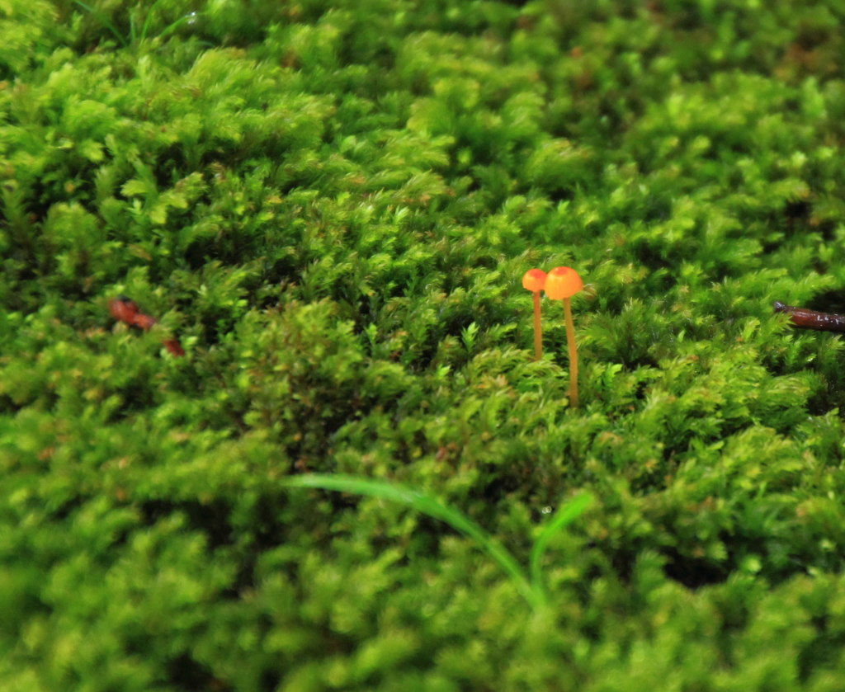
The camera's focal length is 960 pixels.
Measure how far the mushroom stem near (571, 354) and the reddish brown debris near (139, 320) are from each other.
roughly 7.1cm
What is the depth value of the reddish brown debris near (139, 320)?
roughly 15.8cm
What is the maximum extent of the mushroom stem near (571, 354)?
roughly 1.8cm
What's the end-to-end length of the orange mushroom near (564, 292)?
roughly 2.3cm
